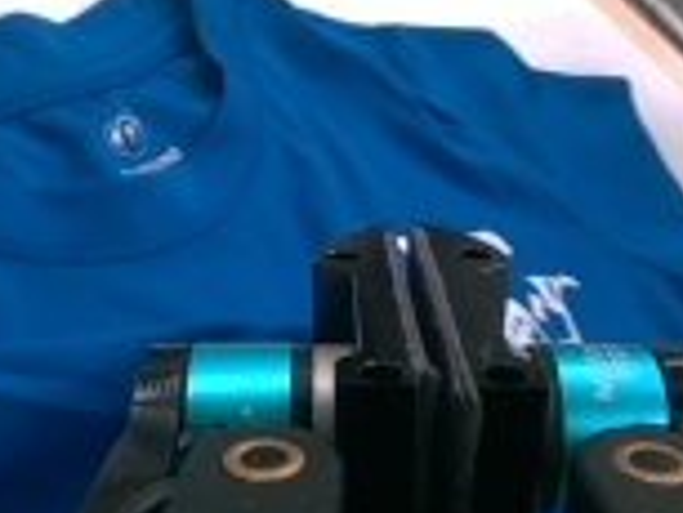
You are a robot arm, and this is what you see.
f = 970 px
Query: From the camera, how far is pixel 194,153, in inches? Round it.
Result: 9 inches
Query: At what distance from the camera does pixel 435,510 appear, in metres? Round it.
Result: 0.09 metres
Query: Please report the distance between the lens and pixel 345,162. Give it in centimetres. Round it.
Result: 27 centimetres
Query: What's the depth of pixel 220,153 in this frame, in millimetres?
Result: 244 millimetres
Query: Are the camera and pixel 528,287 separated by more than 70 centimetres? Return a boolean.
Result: false
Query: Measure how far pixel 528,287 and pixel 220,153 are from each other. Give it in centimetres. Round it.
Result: 10 centimetres
